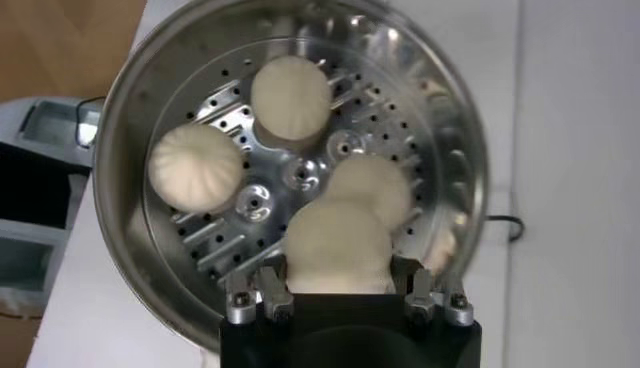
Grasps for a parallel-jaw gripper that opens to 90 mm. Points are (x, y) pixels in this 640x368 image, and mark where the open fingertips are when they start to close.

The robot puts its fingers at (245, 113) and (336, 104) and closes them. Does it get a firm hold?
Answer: Yes

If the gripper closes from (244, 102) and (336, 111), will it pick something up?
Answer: Yes

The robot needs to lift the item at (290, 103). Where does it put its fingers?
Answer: [[242, 101], [338, 109]]

